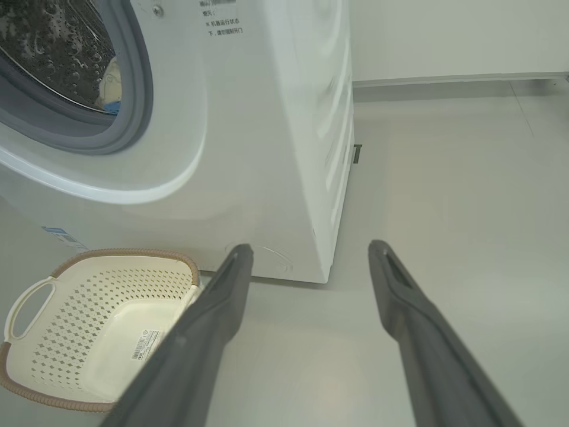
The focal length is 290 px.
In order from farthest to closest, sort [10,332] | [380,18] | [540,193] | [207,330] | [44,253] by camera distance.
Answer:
[44,253] > [380,18] > [540,193] > [10,332] > [207,330]

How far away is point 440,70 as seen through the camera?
0.752 metres

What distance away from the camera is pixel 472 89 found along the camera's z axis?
2.728 ft

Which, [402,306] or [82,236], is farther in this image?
[82,236]

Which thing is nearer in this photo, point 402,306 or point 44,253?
point 402,306

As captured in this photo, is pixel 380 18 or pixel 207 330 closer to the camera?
pixel 207 330

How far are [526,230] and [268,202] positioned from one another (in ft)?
1.595

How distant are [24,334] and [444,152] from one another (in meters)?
0.871

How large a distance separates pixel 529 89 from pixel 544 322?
71.6 centimetres

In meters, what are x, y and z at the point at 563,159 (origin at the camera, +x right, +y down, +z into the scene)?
(0.615, -0.119, 0.582)

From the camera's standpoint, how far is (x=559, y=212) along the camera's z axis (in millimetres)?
506

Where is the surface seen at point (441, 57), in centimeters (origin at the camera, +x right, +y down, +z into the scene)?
(40.7, -40.6, 72.5)

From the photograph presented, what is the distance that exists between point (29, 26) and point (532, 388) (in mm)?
897

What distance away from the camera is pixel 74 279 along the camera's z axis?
1.710 feet

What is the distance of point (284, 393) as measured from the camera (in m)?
0.426

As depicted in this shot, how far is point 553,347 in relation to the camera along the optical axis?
374 mm

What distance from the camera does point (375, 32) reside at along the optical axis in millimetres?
711

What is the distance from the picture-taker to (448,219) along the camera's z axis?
0.553 m

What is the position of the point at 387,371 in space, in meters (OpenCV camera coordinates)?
(0.148, 0.229, 0.411)

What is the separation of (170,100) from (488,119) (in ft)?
2.580

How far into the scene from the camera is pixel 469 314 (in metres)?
0.432

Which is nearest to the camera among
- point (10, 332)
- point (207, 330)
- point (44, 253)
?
point (207, 330)

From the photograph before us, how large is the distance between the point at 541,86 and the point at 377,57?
0.502 meters
